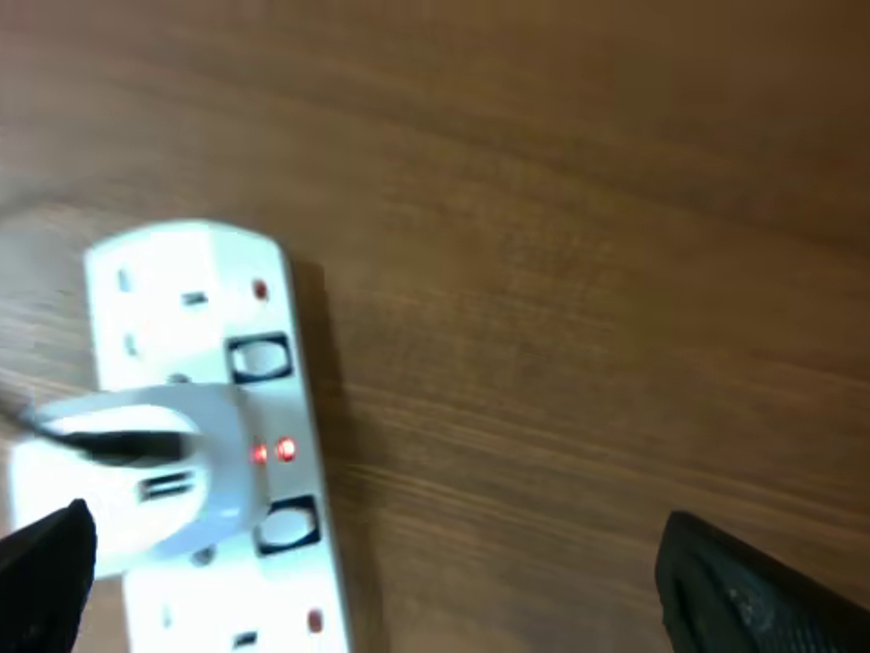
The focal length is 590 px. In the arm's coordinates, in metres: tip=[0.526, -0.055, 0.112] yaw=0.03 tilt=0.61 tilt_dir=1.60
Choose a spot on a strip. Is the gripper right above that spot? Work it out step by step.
Strip: at (301, 481)
Going straight down, the gripper lands at: (377, 482)
Error right in the image ≈ -0.024 m
Error up in the image ≈ 0.002 m
Image right, in the arm's axes = (cos(yaw), sin(yaw)) = (cos(0.03), sin(0.03)) = (1.000, 0.030)
Image up, in the arm's axes = (-sin(yaw), cos(yaw)) = (-0.030, 1.000)
Move = error right × image right + error up × image up = -0.024 × (1.000, 0.030) + 0.002 × (-0.030, 1.000) = (-0.024, 0.001) m
Goal = tip + move = (0.526, -0.055) + (-0.024, 0.001) = (0.502, -0.054) m
Length of the move = √((-0.024)² + 0.001²) = 0.024 m
Lined up (within 0.02 m)? 0.024 ≥ 0.02, so no
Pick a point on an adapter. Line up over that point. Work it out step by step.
Adapter: at (120, 476)
Going straight down, the gripper lands at: (377, 482)
Error right in the image ≈ -0.068 m
Error up in the image ≈ 0.005 m
Image right, in the arm's axes = (cos(yaw), sin(yaw)) = (cos(0.03), sin(0.03)) = (1.000, 0.030)
Image up, in the arm's axes = (-sin(yaw), cos(yaw)) = (-0.030, 1.000)
Move = error right × image right + error up × image up = -0.068 × (1.000, 0.030) + 0.005 × (-0.030, 1.000) = (-0.068, 0.003) m
Goal = tip + move = (0.526, -0.055) + (-0.068, 0.003) = (0.458, -0.052) m
Length of the move = √((-0.068)² + 0.003²) = 0.068 m
Lined up already (within 0.02 m)? 0.068 ≥ 0.02, so no
